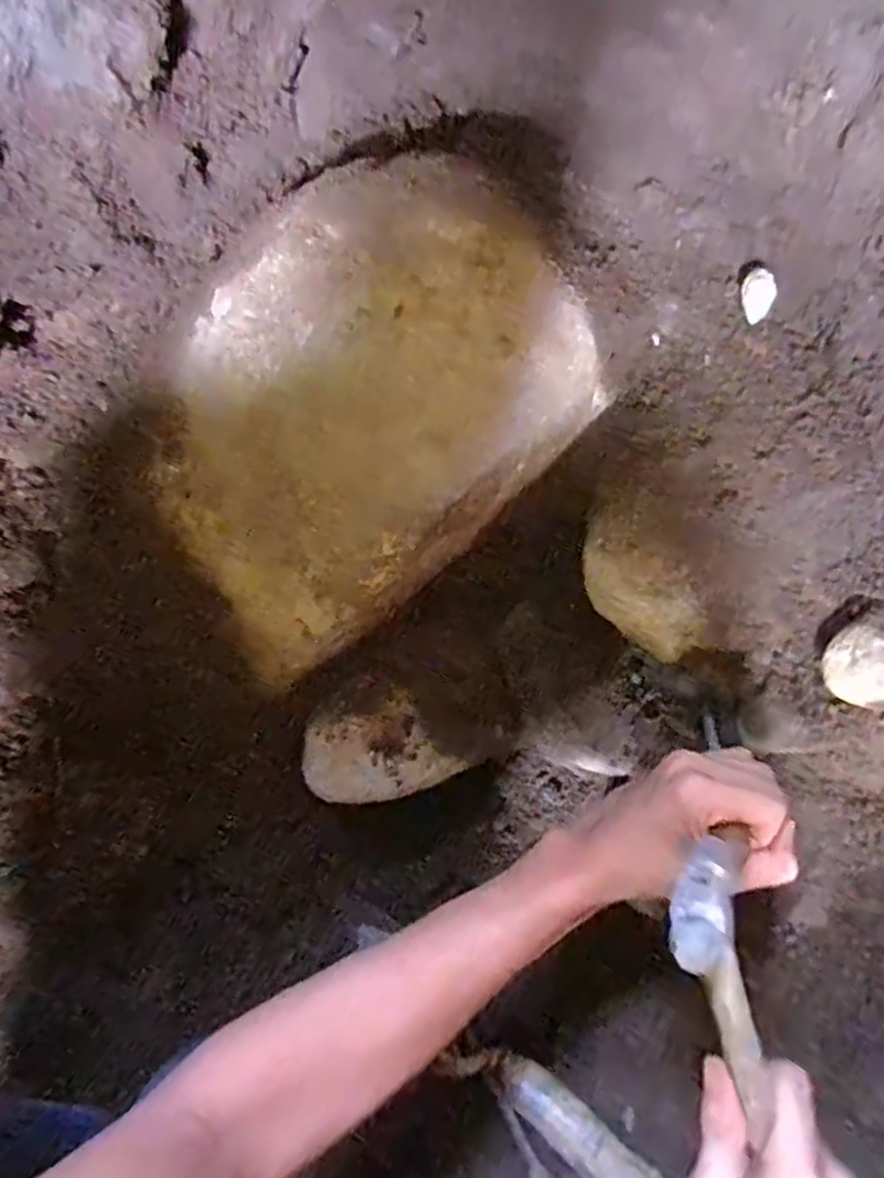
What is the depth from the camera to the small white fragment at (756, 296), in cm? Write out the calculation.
Edges: (753, 268), (758, 323)
True size parallel to the image plane ≈ 3.4 cm
Size in the image = √((758 − 753)² + (323 − 268)²) = 55 px
Focal length ≈ 730 px
Distance from the camera = focal length × true size ÷ size in the image = 730 × 3.4 ÷ 55 = 45.1 cm
